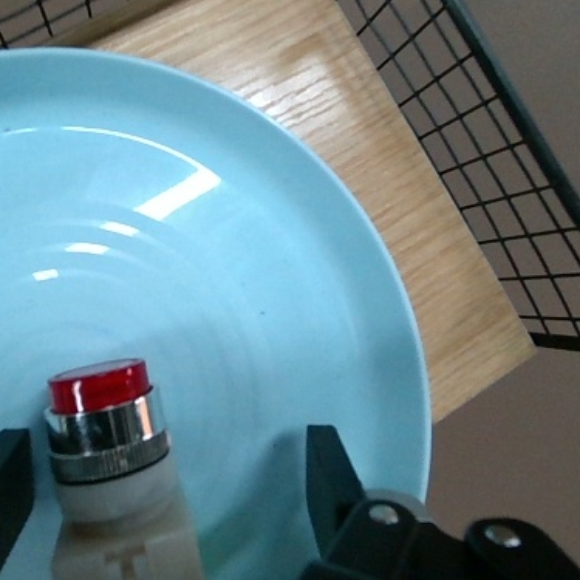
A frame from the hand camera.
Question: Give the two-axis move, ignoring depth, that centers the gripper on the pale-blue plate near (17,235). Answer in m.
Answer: left 0.038 m; up 0.060 m

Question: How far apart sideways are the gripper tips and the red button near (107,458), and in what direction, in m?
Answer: left 0.012 m

